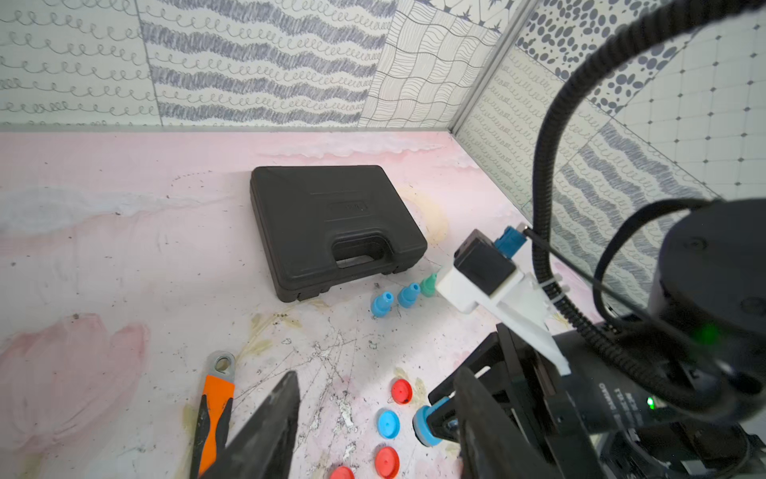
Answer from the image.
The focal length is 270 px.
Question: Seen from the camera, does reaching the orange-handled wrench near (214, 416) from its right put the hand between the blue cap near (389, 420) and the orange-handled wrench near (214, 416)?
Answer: yes

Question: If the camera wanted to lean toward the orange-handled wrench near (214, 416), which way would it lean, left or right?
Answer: left

